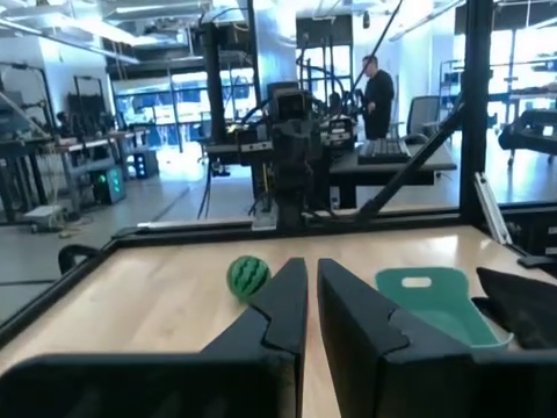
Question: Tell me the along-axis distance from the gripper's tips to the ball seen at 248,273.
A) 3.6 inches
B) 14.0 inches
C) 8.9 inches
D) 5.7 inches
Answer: B

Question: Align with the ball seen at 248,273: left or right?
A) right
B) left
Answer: B

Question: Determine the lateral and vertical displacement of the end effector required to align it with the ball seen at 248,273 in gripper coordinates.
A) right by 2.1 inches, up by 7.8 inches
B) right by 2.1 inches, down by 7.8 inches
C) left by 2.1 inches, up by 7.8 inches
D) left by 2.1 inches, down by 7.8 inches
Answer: D

